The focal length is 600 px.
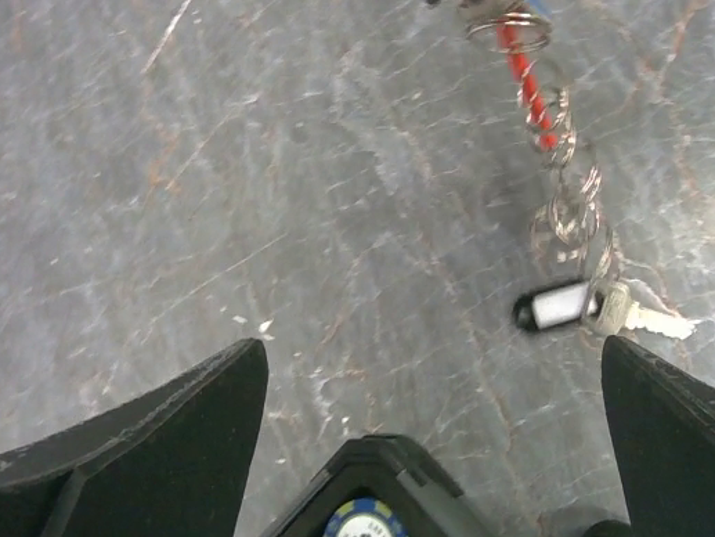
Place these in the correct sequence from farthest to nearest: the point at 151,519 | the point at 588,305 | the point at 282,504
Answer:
the point at 282,504
the point at 588,305
the point at 151,519

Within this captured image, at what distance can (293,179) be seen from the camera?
14.32 inches

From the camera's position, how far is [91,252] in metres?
0.411

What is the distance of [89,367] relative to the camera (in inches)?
15.50

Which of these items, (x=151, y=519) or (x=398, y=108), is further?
(x=398, y=108)

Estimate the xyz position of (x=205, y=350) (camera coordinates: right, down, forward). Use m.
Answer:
(-0.087, 0.048, 0.364)

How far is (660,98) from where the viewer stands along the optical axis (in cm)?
29.0

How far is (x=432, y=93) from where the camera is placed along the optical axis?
340mm

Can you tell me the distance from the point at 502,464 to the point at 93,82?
0.369 metres

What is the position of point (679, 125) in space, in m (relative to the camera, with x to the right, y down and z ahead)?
(0.163, -0.073, 0.284)

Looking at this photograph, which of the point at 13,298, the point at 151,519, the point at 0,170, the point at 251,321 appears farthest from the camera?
the point at 0,170

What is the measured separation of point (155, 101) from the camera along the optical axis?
415 millimetres

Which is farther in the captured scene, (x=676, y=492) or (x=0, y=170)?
(x=0, y=170)

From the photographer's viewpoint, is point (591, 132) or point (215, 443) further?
point (591, 132)

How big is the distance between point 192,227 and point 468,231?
17.3cm

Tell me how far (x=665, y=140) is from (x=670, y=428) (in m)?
0.233

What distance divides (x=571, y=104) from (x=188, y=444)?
0.274m

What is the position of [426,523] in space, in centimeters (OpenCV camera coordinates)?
(2.9, 10.5, 24.2)

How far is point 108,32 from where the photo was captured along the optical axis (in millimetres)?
443

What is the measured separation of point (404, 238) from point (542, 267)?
77 mm

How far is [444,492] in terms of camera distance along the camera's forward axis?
0.264m

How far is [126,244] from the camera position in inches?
15.78

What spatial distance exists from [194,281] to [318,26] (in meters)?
0.174
